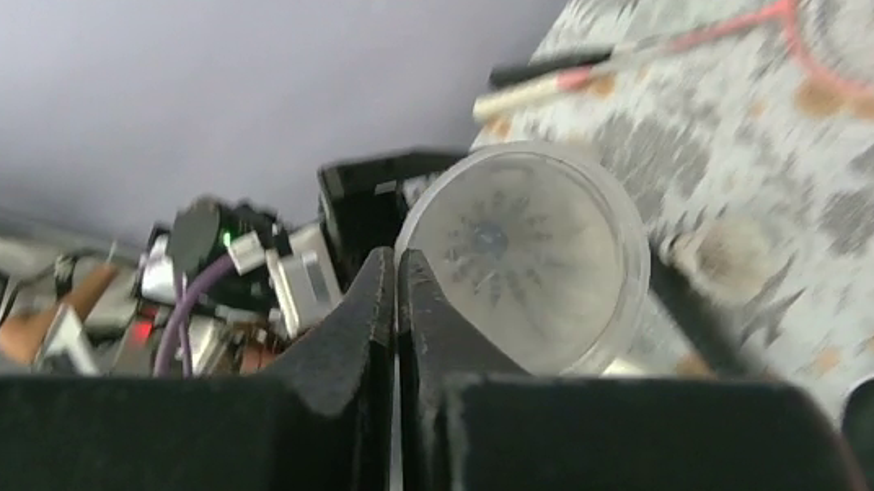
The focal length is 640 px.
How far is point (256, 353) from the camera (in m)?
0.901
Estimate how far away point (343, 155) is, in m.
0.926
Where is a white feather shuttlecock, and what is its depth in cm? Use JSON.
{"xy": [724, 256], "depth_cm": 50.3}
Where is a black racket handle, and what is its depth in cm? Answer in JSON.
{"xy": [506, 74], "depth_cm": 83.0}
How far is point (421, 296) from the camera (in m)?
0.107
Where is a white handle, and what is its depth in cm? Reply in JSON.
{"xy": [535, 90], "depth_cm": 77.4}
